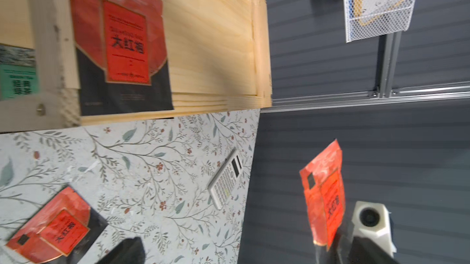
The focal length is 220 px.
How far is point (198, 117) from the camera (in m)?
0.557
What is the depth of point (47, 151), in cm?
28.6
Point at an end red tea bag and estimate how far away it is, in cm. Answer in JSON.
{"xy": [54, 240], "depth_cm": 28.5}
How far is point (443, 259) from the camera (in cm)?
54.8
